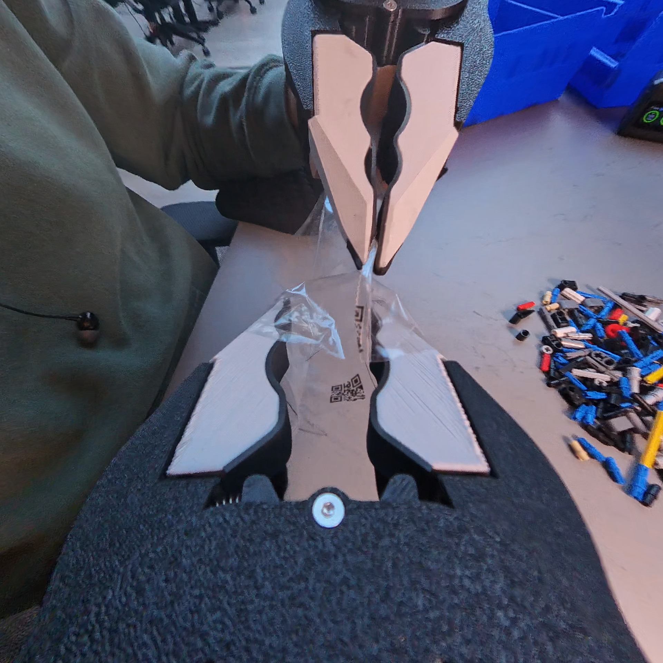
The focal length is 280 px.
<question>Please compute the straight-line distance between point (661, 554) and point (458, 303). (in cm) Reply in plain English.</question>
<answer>As the crow flies, point (661, 554) to point (458, 303) is 19.9 cm.</answer>
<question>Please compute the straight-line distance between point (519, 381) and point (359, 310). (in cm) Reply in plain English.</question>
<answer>As the crow flies, point (519, 381) to point (359, 310) is 18.5 cm.</answer>
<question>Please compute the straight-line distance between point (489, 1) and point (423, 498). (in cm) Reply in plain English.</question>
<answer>As the crow flies, point (489, 1) to point (423, 498) is 75.2 cm.</answer>
